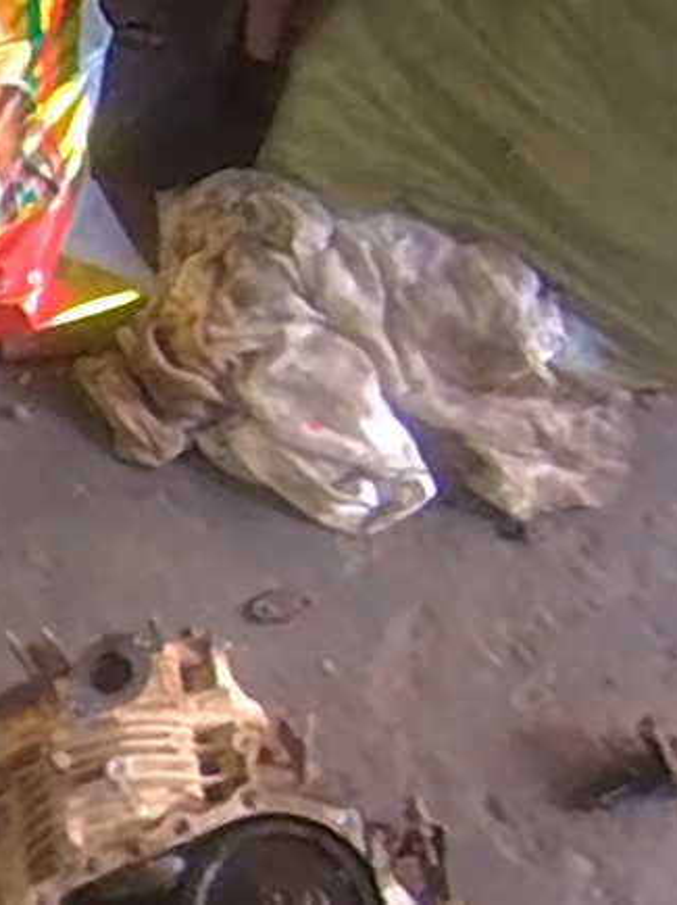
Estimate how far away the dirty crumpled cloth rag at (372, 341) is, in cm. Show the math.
Endpoints: (127, 319), (623, 482)
Actual size ≈ 36.5 cm
Size in the image = √((623 − 127)² + (482 − 319)²) = 522 px
Focal length ≈ 1350 px
Depth = focal length × actual size / size in the image = 1350 × 36.5 / 522 = 94.4 cm
